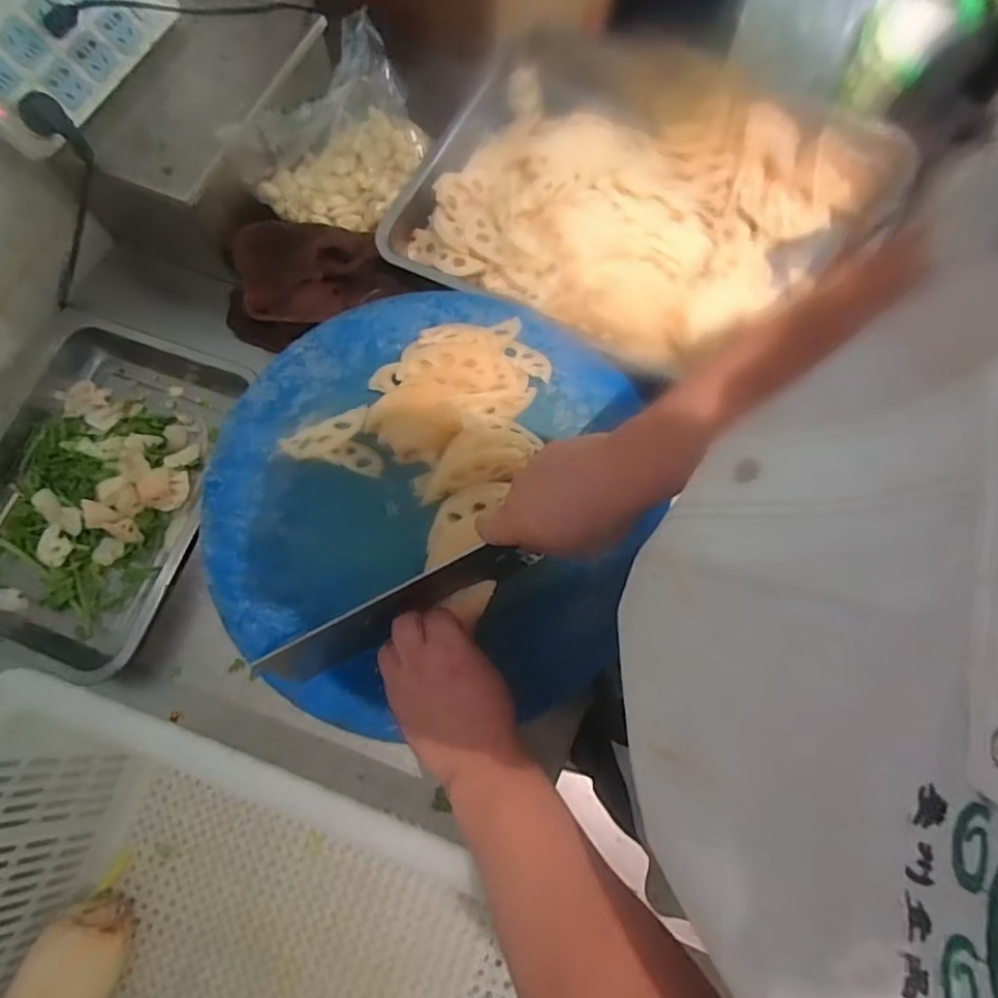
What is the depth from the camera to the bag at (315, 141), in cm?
65.9
